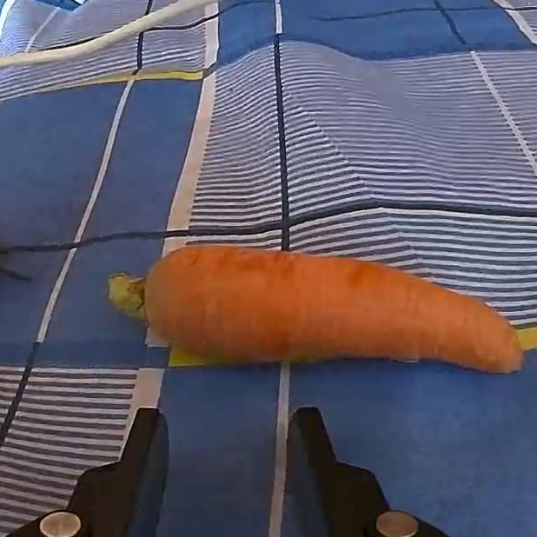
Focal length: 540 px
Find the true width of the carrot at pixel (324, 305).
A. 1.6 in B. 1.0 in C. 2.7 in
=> B.
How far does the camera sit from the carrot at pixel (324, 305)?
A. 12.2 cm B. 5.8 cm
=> A.
